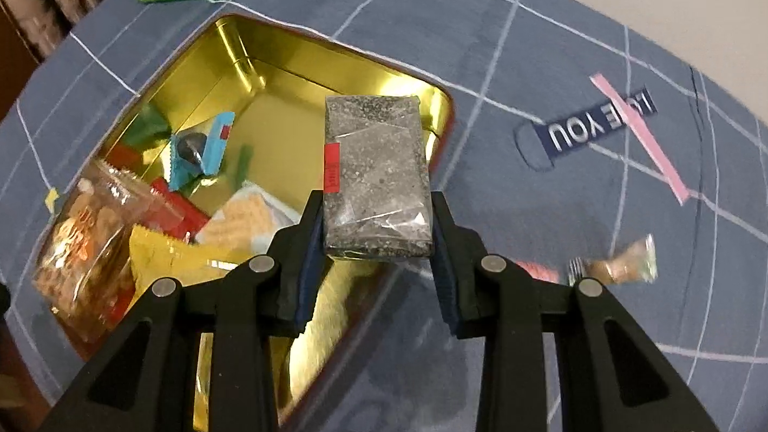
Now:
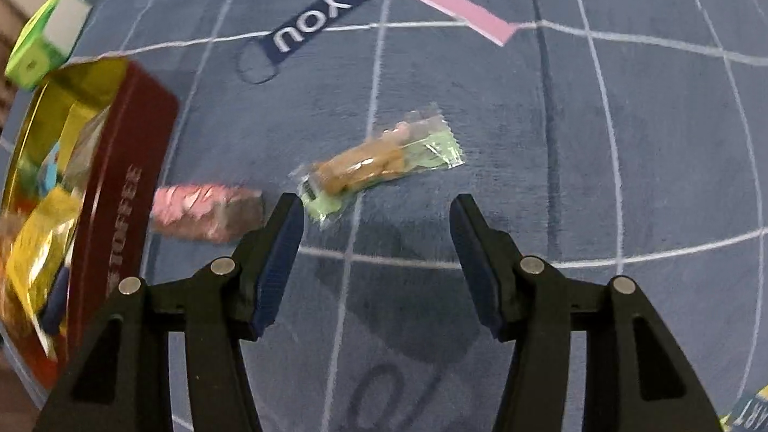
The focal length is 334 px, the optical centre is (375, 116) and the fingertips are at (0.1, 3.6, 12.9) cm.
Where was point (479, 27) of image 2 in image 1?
[673, 186]
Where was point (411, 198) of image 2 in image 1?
[628, 296]
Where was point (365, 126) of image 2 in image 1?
[611, 239]
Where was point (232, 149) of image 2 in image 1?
[512, 223]
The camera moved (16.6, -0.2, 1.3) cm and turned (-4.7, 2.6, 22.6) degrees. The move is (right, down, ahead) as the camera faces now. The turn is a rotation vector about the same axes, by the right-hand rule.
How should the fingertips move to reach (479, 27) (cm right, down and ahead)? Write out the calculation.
Match in image 1: (673, 186)
Lens distortion: too large to triangulate
Depth by eye ≈ 17.5 cm
Right of the camera ≈ 5.8 cm
Down from the camera ≈ -5.0 cm
Offset = (right, down, depth) − fingertips = (5.8, -5.0, 17.5) − (0.1, 3.6, 12.9) = (5.7, -8.6, 4.6) cm
Between the fingers? no
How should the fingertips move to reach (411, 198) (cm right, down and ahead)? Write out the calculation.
Match in image 1: (628, 296)
Lens distortion: too large to triangulate
Depth by eye ≈ 14.2 cm
Right of the camera = (x − centre x) × depth ÷ focal length = (411 − 375) × 14.2 ÷ 334 = 1.5 cm
Down from the camera = (y − centre y) × depth ÷ focal length = (198 − 116) × 14.2 ÷ 334 = 3.5 cm
Offset = (right, down, depth) − fingertips = (1.5, 3.5, 14.2) − (0.1, 3.6, 12.9) = (1.4, -0.1, 1.3) cm
Between the fingers? maybe
